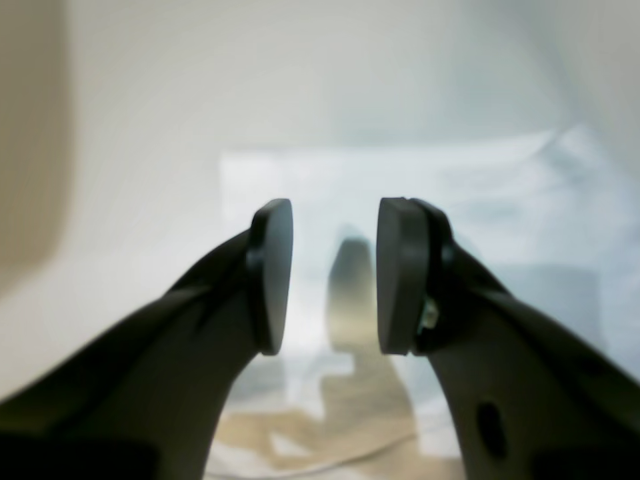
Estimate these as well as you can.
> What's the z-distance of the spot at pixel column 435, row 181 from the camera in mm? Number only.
168
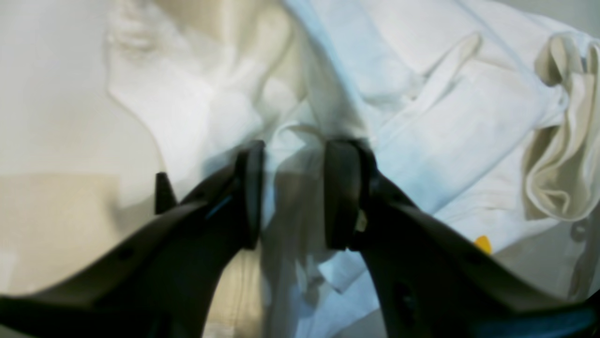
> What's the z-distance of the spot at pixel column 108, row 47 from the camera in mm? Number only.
105
